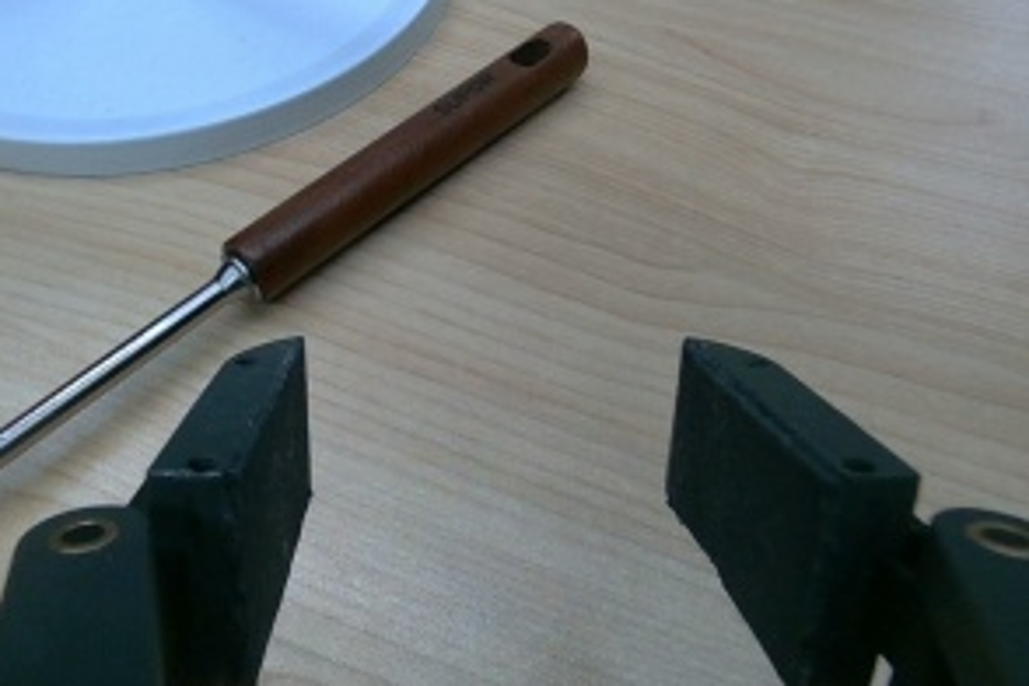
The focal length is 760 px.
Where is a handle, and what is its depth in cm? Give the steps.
Position in the image: (372, 183)
Opposite edges: (393, 130), (432, 185)
Size in pixels = sqrt((432 - 393)^2 + (185 - 130)^2) = 67 px
Actual size: about 1.7 cm
Depth = focal length * actual size / size in pixels = 760 * 1.7 / 67 = 19.3 cm
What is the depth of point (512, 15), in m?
0.253
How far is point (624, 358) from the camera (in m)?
0.179
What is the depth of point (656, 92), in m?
0.231
